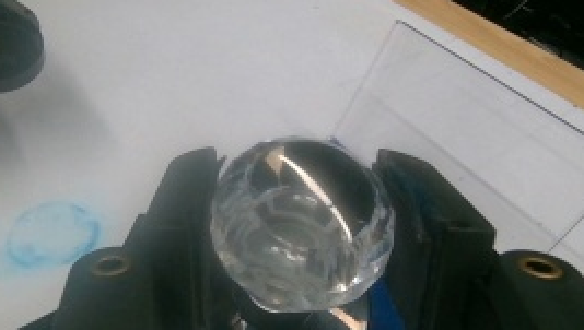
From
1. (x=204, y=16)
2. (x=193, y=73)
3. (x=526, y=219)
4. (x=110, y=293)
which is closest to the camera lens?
(x=110, y=293)

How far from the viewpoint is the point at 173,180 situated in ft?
0.292

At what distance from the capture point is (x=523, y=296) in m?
0.065

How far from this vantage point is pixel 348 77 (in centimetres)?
39.6

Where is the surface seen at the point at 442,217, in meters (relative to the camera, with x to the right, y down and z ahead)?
(0.024, 0.009, 0.079)

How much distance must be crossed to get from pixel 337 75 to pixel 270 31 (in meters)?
0.083

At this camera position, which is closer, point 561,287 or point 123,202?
point 561,287

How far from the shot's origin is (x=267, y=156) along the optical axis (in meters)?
0.087

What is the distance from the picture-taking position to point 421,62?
0.896ft

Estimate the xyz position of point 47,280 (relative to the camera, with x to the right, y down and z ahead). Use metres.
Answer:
(-0.125, 0.059, 0.233)

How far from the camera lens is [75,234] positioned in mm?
254

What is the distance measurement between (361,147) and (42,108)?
22.3 centimetres

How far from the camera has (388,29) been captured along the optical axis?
461mm

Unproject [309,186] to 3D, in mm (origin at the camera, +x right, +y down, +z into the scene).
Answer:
(3, 4, 85)

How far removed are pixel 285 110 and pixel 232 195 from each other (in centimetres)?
27.5

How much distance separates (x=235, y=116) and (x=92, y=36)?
0.158 metres

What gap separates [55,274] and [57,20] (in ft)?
0.865

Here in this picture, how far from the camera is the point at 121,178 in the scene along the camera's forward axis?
0.944 feet

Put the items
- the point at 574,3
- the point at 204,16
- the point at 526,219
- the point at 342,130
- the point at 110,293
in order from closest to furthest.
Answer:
the point at 110,293
the point at 526,219
the point at 342,130
the point at 204,16
the point at 574,3

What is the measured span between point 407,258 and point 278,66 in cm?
32.4

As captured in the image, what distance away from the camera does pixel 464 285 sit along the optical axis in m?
0.078

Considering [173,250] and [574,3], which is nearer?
[173,250]

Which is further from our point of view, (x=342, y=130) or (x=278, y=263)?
(x=342, y=130)
